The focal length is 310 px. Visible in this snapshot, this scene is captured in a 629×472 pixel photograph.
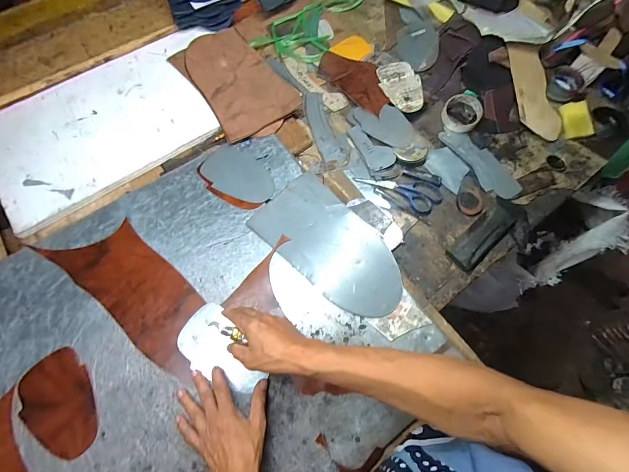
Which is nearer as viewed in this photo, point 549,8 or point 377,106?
point 377,106

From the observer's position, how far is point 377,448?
1.452 feet

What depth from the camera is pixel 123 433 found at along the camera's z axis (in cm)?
46.8

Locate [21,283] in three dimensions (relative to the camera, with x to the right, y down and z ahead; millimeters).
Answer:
(-530, 86, 563)

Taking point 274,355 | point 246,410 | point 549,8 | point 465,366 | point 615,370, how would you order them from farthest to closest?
1. point 615,370
2. point 549,8
3. point 246,410
4. point 274,355
5. point 465,366

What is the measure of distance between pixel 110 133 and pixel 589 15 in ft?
3.58

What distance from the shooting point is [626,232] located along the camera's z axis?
74.8 centimetres

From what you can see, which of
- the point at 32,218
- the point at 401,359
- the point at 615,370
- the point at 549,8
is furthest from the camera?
the point at 615,370

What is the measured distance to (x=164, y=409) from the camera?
0.48m

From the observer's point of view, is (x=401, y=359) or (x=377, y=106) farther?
(x=377, y=106)

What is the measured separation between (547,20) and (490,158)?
45.0 cm

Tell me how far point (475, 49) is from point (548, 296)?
48.25 inches

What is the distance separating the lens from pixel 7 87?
69.8cm

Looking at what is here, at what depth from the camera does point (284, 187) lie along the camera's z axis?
2.087ft

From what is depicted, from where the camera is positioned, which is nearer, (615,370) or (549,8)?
(549,8)

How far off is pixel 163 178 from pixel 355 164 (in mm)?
408

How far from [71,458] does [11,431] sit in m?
0.11

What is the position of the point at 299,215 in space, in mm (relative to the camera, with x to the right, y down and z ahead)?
(-29, -40, 604)

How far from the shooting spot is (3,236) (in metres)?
0.62

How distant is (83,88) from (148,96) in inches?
5.74

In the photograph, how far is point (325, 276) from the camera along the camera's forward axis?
55.6 cm

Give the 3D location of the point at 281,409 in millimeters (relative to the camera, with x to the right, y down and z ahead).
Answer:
(-50, 265, 475)

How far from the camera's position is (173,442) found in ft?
1.50
